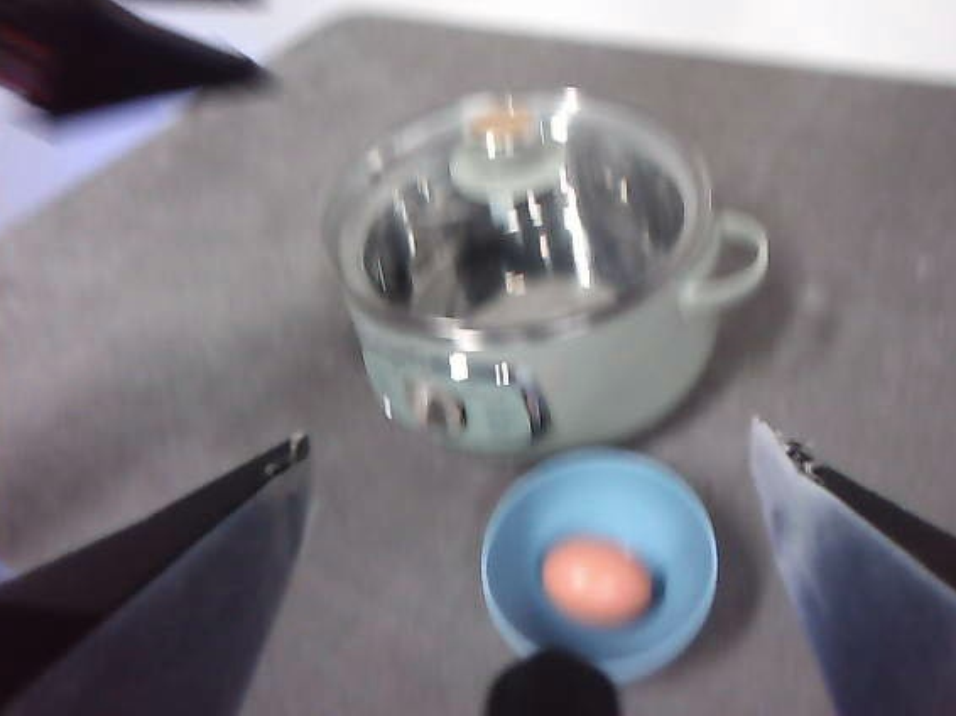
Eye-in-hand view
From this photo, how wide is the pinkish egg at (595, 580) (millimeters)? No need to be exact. 59
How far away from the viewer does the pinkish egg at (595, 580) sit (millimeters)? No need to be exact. 397
